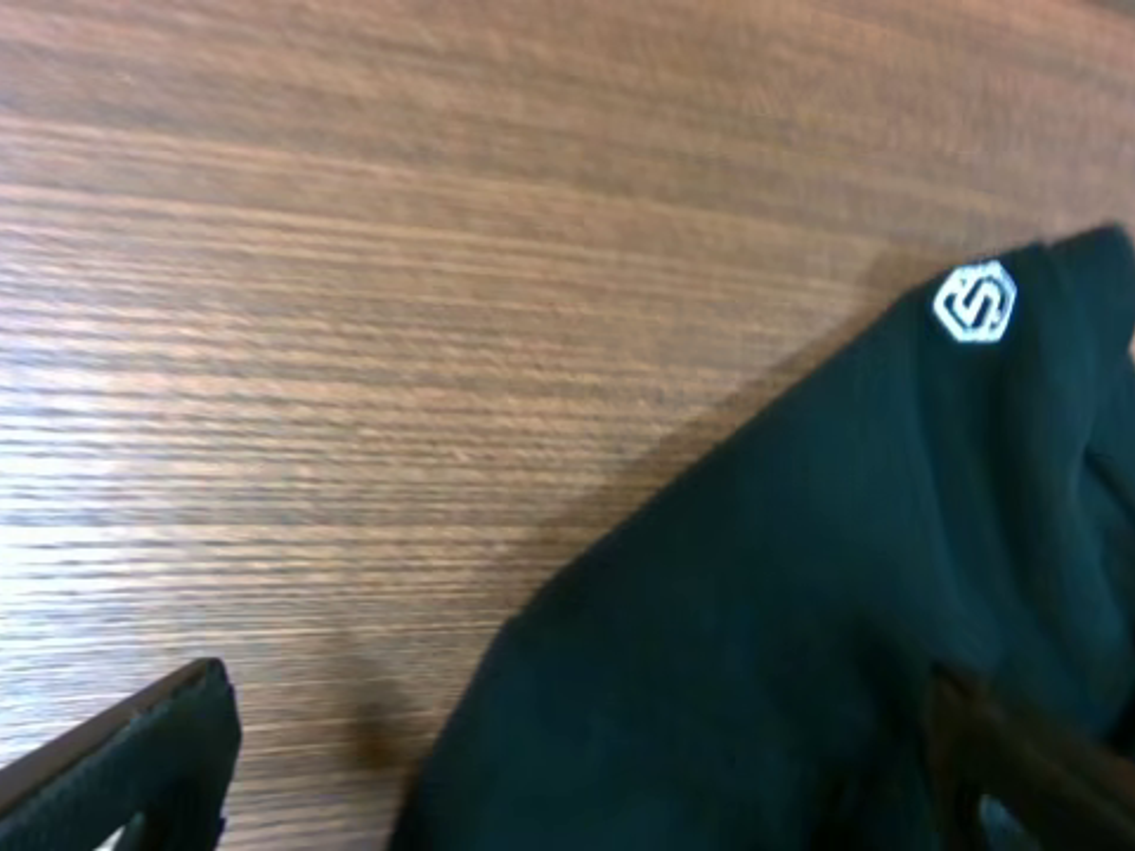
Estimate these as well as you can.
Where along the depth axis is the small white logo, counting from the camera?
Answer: 18.6 centimeters
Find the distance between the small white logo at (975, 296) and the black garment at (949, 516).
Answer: 5.4 centimeters
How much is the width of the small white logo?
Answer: 2.0 centimeters
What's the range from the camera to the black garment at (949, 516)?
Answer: 17.8 centimeters
